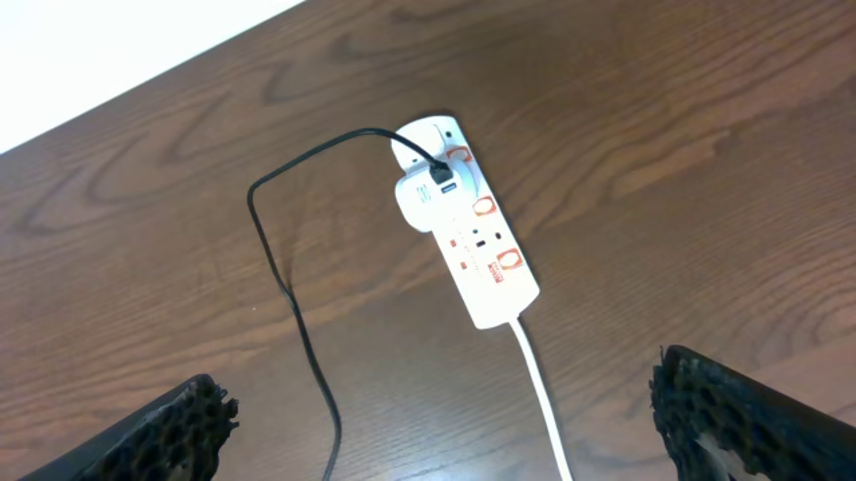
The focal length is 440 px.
How far is the socket at column 467, row 243 in front of your fingers, counting only the gripper's forward direction? Answer in centimetres. Round it. 28
How far left/right must the TCP travel to sit in line with the socket at column 467, row 243? Answer in centimetres. Round it. 4 to the right
